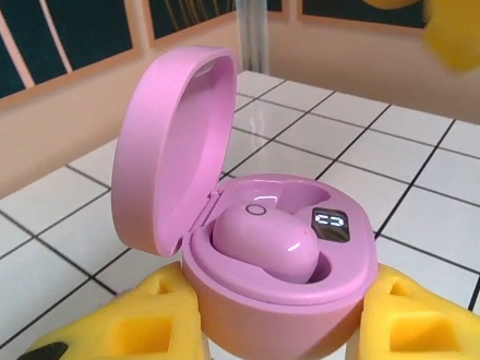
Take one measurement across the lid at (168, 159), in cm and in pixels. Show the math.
Real size: about 4.0 cm
Opposite edges: (145, 250), (197, 47)
Size in pixels = sqrt((197 - 145)^2 + (250 - 47)^2) = 210 px
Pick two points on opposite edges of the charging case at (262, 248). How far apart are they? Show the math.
Real size: about 5.7 cm
Opposite edges: (133, 95), (342, 344)
Size in pixels = sqrt((342 - 133)^2 + (344 - 95)^2) = 325 px
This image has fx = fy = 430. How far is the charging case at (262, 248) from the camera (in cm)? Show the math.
Depth = focal length * real size / size in pixels = 430 * 5.7 / 325 = 7.5 cm
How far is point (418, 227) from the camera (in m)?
0.445
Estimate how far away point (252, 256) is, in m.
0.079
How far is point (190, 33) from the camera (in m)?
0.730
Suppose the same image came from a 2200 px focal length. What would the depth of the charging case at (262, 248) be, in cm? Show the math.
Depth = focal length * real size / size in pixels = 2200 * 5.7 / 325 = 38.6 cm
